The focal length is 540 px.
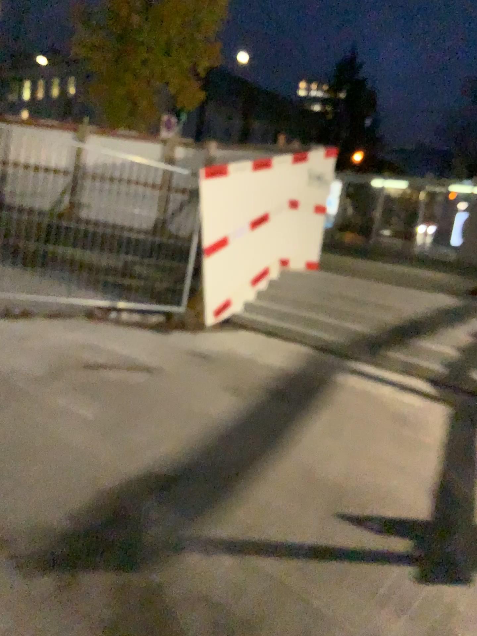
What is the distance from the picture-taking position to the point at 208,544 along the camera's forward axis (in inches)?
94.1

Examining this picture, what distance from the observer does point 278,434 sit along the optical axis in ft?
12.3

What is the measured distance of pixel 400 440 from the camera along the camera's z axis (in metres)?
4.04

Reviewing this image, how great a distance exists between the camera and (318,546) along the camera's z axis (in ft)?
8.18

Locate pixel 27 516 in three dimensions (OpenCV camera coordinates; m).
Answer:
(-0.95, 0.93, 2.43)

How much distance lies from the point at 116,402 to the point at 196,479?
3.87ft

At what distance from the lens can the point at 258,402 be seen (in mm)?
4395

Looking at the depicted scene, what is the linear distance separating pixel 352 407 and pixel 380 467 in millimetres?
1256

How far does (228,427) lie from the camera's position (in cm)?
370

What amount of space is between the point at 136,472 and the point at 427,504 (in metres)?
1.66

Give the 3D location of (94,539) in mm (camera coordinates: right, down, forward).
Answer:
(-622, 991, 2334)

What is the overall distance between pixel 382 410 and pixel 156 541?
291cm

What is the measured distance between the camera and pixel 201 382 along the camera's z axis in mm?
4660

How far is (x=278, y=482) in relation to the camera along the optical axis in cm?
307

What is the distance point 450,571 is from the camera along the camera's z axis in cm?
246

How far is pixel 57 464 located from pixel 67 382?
4.49ft

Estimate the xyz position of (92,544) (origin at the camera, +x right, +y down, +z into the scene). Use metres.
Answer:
(-0.62, 1.00, 2.30)

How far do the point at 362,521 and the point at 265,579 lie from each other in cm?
78
